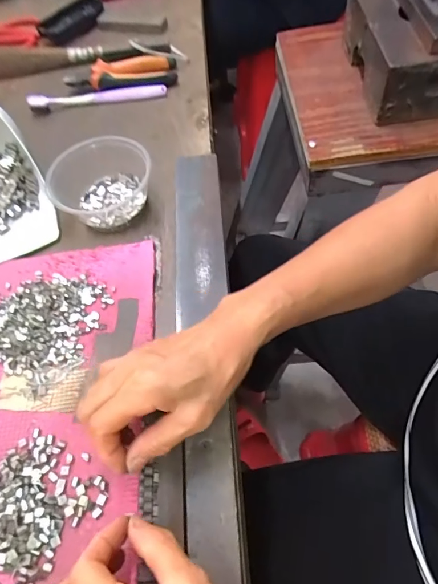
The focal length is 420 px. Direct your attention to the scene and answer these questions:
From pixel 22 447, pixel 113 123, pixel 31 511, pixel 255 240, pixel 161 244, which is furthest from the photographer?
pixel 255 240

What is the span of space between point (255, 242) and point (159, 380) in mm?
416

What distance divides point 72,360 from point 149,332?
0.070 meters

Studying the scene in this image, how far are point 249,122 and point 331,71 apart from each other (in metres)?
0.751

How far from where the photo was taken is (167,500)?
0.977ft

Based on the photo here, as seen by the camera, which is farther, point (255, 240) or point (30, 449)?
point (255, 240)

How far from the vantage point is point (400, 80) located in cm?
49.1

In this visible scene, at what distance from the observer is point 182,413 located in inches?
10.70

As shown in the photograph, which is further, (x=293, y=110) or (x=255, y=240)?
(x=255, y=240)

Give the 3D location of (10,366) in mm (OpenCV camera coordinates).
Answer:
(-183, 66, 366)

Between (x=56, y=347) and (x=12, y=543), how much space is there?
0.486ft

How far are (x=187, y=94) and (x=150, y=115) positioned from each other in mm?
58

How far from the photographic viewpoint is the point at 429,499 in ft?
1.237

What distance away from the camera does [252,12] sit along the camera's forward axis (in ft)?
3.405

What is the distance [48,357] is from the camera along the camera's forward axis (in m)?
0.366

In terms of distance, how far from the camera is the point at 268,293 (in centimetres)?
30.3

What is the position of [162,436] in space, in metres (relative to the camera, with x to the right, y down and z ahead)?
(-0.037, 0.095, 0.275)

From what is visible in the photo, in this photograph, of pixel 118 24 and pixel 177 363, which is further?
pixel 118 24

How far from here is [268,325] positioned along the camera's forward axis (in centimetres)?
29.4

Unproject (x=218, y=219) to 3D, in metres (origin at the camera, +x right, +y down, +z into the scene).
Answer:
(0.000, -0.075, 0.432)

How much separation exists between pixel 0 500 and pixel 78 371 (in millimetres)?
107

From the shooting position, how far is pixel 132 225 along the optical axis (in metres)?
0.450

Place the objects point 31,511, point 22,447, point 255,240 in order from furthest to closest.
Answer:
1. point 255,240
2. point 22,447
3. point 31,511
